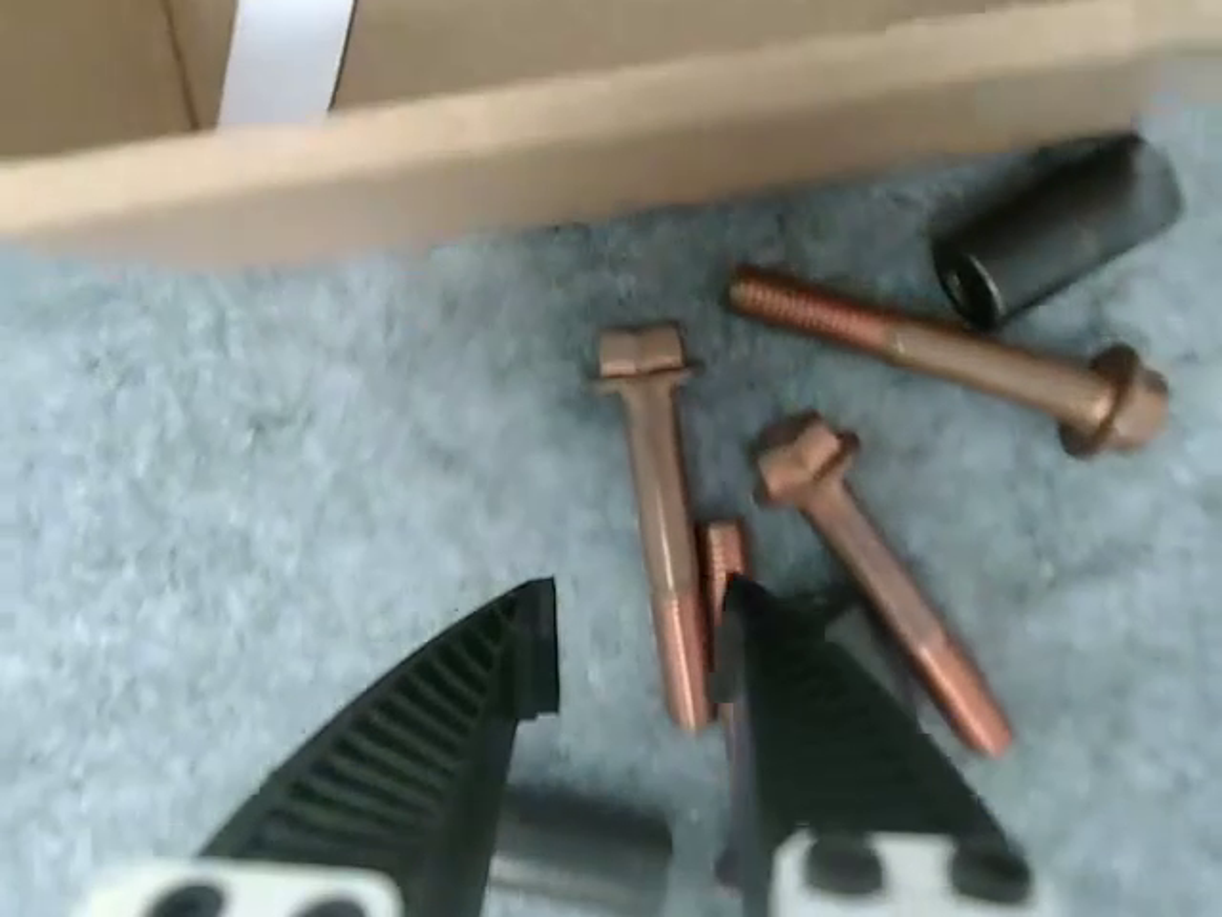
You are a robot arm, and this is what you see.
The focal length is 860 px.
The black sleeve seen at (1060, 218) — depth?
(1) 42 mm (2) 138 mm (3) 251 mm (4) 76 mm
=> (2) 138 mm
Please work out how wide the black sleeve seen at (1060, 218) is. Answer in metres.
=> 0.017 m
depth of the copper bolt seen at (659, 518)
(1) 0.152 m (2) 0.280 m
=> (1) 0.152 m
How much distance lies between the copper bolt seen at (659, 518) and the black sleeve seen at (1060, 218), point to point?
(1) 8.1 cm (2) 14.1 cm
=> (1) 8.1 cm
